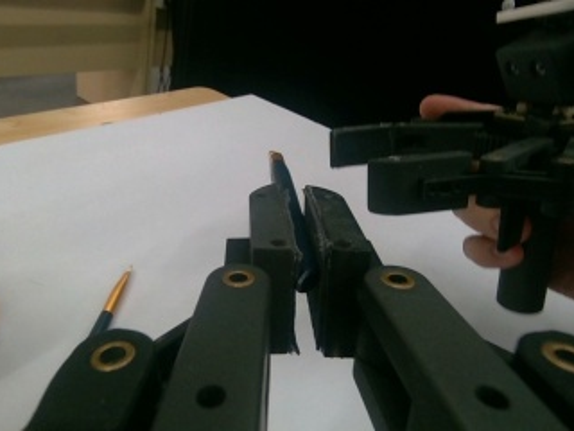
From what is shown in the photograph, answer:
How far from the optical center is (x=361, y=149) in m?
0.226

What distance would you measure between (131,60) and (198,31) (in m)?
0.513

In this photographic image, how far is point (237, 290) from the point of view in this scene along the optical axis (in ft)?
0.228

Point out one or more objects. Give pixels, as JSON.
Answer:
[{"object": "brush", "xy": [287, 187]}]

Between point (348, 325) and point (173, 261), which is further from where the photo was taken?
point (173, 261)

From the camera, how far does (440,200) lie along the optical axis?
0.170 m

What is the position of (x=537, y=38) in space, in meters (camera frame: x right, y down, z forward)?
(0.115, -0.082, 0.189)

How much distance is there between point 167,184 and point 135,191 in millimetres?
33

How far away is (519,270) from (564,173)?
0.083 metres

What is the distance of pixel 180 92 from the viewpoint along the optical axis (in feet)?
2.043

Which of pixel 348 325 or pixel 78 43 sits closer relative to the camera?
pixel 348 325

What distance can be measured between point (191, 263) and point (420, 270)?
193 millimetres

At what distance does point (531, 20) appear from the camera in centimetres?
19.5

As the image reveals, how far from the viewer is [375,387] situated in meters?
0.072

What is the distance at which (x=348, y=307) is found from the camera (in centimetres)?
8.2

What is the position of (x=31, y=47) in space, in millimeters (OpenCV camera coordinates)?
(-939, -618, 1339)

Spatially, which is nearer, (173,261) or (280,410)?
(280,410)

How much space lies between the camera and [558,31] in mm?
184
